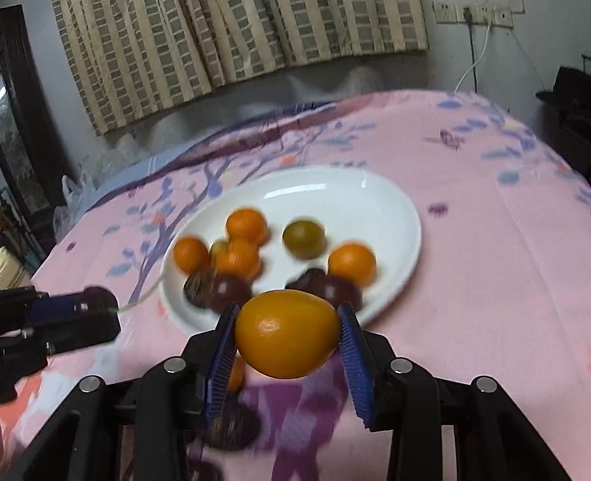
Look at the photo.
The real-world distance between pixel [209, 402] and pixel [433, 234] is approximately 25.5cm.
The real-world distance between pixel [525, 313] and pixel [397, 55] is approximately 101.3cm.
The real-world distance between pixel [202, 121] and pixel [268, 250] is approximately 101.5cm.
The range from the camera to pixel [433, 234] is 26.3cm.
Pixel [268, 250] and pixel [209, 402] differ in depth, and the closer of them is pixel [209, 402].
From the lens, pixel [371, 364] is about 8.2cm away.
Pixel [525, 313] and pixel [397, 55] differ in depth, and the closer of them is pixel [525, 313].
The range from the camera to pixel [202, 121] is 111.5cm.
